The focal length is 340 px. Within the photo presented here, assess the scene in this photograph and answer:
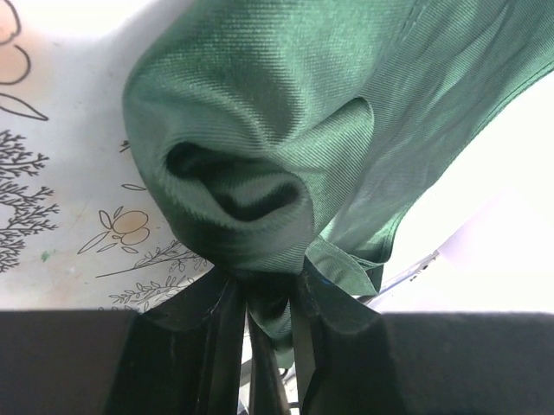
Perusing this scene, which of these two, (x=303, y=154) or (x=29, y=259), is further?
(x=303, y=154)

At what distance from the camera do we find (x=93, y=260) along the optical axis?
3.99 inches

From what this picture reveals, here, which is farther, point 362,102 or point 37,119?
point 362,102

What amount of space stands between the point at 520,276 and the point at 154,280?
23.41 inches

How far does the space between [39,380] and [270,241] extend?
2.98 inches

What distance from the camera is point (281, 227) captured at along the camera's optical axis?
10.1 cm

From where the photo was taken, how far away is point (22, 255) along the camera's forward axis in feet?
0.28

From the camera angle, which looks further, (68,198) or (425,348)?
(68,198)

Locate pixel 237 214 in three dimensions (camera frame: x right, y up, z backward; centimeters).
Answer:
(-0.9, -0.1, -9.8)

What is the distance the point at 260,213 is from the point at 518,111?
25.4 centimetres

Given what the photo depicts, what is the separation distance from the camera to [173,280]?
13.8 centimetres

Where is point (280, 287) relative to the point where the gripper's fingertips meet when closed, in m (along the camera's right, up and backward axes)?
(0.005, -0.009, 0.031)

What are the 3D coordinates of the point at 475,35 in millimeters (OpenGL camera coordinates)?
(81, 69, -132)

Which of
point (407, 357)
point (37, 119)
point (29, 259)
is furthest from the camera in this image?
point (29, 259)

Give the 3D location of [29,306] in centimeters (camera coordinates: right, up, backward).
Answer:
(-7.2, -2.9, -10.0)

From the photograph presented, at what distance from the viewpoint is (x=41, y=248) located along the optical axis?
0.09m

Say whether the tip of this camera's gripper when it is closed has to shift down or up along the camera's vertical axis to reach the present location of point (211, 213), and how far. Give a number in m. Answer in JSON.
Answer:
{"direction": "up", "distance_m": 0.017}

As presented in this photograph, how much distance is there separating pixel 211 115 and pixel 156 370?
61mm

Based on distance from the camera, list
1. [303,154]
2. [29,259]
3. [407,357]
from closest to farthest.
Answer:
[407,357]
[29,259]
[303,154]

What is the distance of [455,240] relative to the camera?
59.5 cm

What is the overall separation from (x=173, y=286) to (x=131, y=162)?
0.242 ft

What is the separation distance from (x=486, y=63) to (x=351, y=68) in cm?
10.3

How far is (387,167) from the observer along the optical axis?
0.585 feet

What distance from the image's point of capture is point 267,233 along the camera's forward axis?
10.0cm

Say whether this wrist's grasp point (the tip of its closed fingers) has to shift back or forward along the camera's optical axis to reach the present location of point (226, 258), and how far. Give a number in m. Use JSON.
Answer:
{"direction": "back", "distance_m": 0.044}

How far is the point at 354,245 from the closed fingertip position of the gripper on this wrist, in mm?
118

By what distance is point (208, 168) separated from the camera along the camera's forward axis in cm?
9.3
